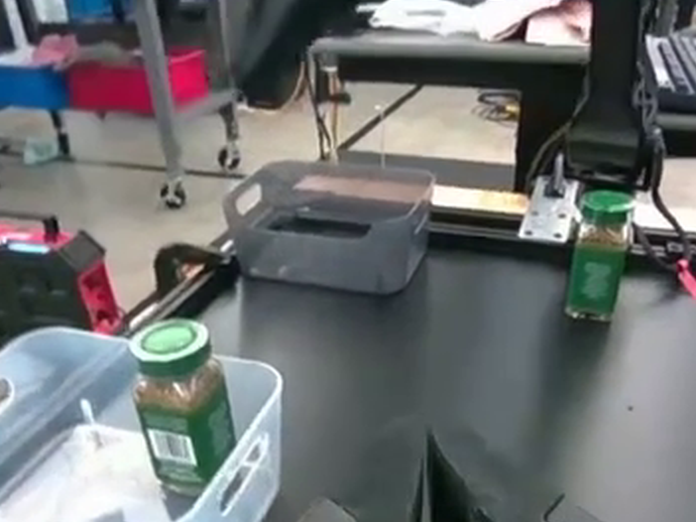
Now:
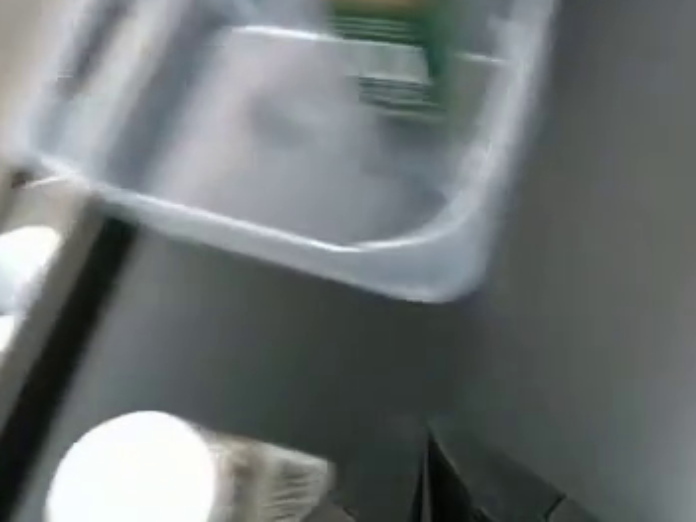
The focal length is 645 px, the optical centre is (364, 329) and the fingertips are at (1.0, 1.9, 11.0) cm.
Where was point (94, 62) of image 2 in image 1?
out of view
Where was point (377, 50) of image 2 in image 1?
[165, 438]
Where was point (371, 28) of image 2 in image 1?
[162, 423]
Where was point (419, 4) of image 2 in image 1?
[193, 410]
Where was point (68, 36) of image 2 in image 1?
out of view
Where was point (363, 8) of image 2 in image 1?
[159, 408]
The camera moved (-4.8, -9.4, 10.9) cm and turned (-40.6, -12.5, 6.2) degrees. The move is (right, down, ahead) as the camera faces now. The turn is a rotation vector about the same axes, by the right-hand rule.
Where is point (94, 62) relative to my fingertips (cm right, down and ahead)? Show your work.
In image 1: out of view, so can't triangulate
Depth by eye: about 28.6 cm
Right of the camera: about -12.1 cm
Down from the camera: about -12.0 cm
From the fingertips = (right, down, depth) - fingertips = (-12.1, -12.0, 28.6) - (1.0, 1.9, 11.0) = (-13.1, -13.9, 17.6) cm
Between the fingers? no
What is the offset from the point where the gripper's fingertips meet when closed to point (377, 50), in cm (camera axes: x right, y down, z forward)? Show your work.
In image 1: (165, 438)
Lens distortion: small
With the camera's turn undone = (165, 438) rotated by (40.6, 12.5, -6.2) degrees = (287, -37)
Parallax in x = 287 - 377 = -90 px
Pixels from centre = 287 - 364 = -77 px
Depth = (focal length * move right - pixels from centre * move ahead) / parallax = (645 * (-4.8) - (-77) * 10.9) / (-90) = (-3096 - (-839.3)) / (-90) = -2256.7 / (-90) = 25.1 cm
Right of the camera = (x - centre x) * depth / focal length = (377 - 364) * 25.1 / 645 = 0.5 cm
Down from the camera = (y - centre y) * depth / focal length = (50 - 329) * 25.1 / 645 = -10.9 cm
From the fingertips = (right, down, depth) - fingertips = (0.5, -10.9, 25.1) - (1.0, 1.9, 11.0) = (-0.5, -12.8, 14.1) cm
Between the fingers? no
